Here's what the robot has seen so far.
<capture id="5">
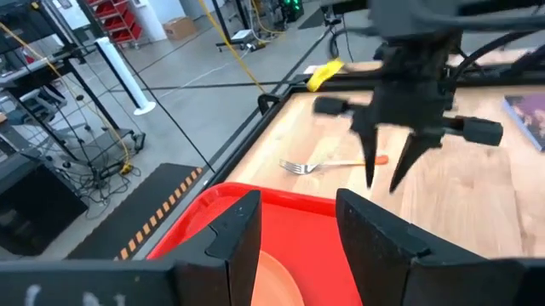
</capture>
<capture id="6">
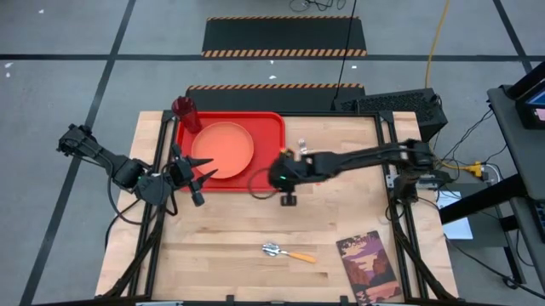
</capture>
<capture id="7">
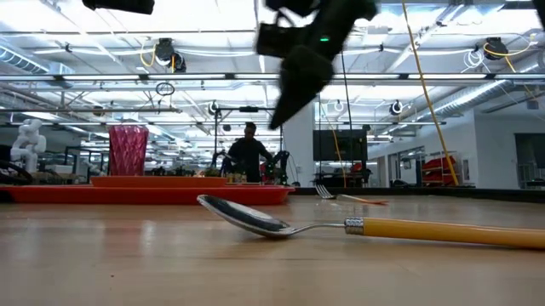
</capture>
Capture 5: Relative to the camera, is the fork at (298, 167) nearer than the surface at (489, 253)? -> no
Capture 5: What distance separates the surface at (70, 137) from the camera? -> The distance from the camera to the surface at (70, 137) is 3.15 meters.
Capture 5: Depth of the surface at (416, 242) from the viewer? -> The z-distance from the camera to the surface at (416, 242) is 0.06 meters.
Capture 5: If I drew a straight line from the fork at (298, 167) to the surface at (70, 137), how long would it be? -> distance from the fork at (298, 167) to the surface at (70, 137) is roughly 3.54 meters
